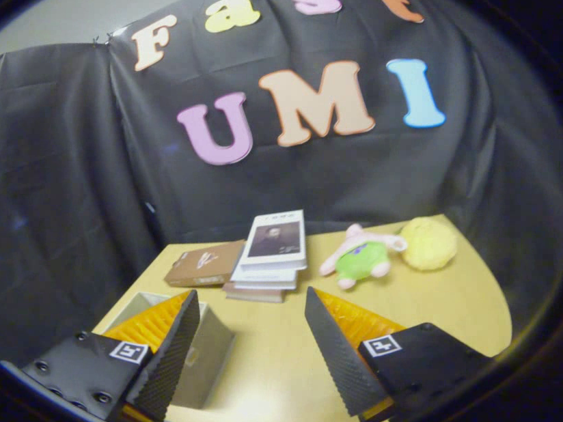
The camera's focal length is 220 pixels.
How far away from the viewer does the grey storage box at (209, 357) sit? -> 0.313 m
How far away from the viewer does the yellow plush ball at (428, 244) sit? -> 0.484 m
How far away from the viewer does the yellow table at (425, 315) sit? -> 0.382 m
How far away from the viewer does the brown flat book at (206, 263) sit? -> 0.665 m
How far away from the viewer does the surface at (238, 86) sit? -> 0.747 m
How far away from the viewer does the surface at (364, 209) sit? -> 0.877 m
